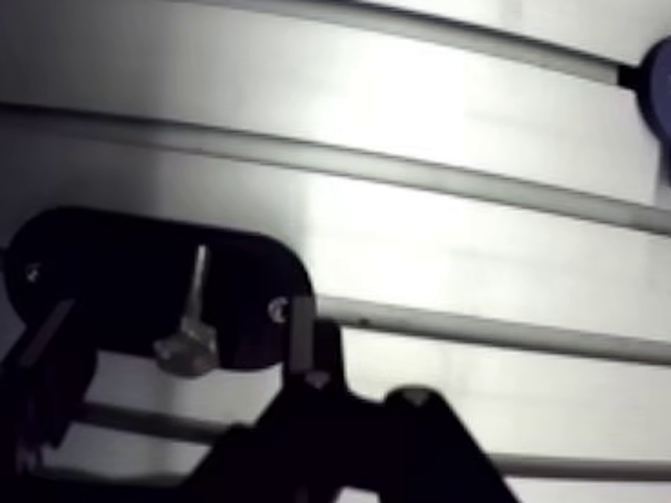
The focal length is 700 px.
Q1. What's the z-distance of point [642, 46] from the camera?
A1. 9.1 inches

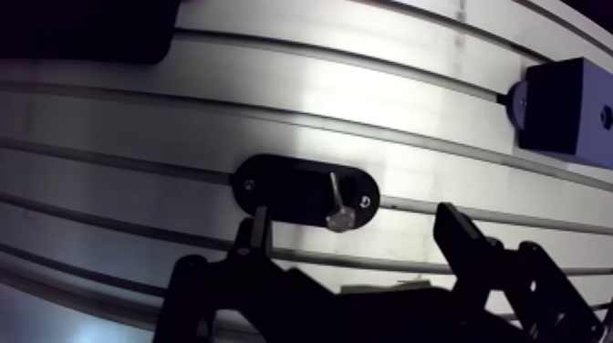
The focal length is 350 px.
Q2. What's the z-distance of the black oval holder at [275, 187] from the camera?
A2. 9.3 inches

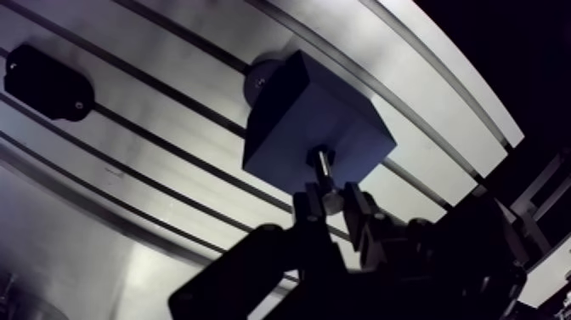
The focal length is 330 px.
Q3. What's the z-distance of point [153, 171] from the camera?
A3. 11.9 inches

